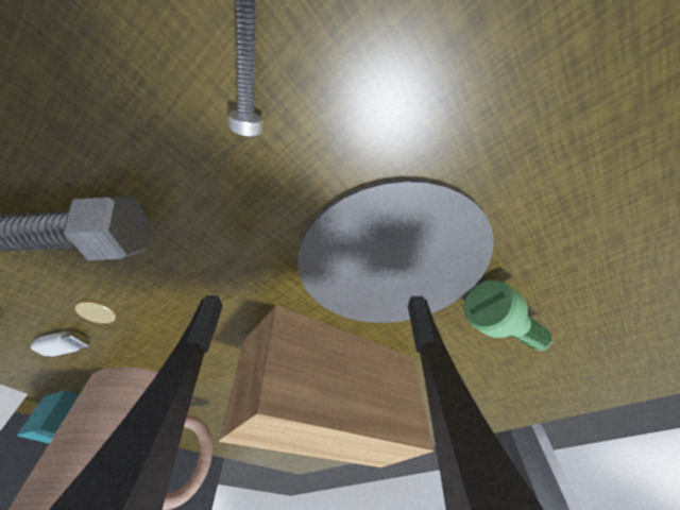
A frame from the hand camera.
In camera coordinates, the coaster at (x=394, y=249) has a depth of 15 centimetres.
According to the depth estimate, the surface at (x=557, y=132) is 11 centimetres from the camera.
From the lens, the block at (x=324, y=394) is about 16 centimetres away.
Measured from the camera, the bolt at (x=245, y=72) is 9 centimetres away.
